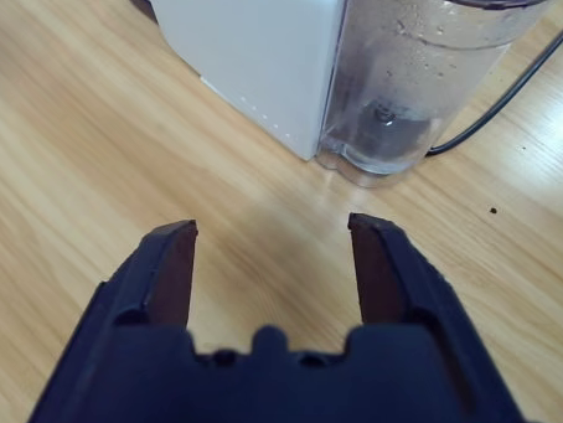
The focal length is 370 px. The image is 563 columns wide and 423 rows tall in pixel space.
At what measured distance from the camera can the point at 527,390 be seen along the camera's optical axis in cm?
24.4

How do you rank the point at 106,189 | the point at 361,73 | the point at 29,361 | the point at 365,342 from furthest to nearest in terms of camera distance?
1. the point at 106,189
2. the point at 29,361
3. the point at 361,73
4. the point at 365,342

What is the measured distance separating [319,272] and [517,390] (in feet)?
0.506

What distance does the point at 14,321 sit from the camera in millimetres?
253

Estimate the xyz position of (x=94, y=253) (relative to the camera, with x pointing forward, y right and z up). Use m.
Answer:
(0.272, -0.141, -0.032)

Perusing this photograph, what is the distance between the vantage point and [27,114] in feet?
1.039

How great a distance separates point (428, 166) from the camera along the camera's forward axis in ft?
0.999

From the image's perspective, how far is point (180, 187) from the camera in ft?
0.964

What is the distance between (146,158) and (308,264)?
0.158 meters

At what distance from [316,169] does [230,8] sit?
0.424 feet

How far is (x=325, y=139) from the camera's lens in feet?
0.896

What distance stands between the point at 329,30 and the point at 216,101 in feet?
0.533

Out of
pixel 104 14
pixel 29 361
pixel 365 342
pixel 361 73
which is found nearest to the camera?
pixel 365 342

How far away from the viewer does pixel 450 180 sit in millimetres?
300

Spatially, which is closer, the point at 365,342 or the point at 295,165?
the point at 365,342

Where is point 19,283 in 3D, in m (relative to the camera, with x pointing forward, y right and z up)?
(0.263, -0.195, -0.053)

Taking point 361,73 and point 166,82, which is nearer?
point 361,73

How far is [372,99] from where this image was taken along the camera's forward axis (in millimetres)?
210

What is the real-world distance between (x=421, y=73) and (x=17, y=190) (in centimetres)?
30.2

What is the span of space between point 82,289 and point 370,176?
22.9 cm

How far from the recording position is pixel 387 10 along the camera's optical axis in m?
0.158

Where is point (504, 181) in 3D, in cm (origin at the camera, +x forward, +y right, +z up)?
(30.1, 17.6, 2.3)

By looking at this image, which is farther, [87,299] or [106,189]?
[106,189]
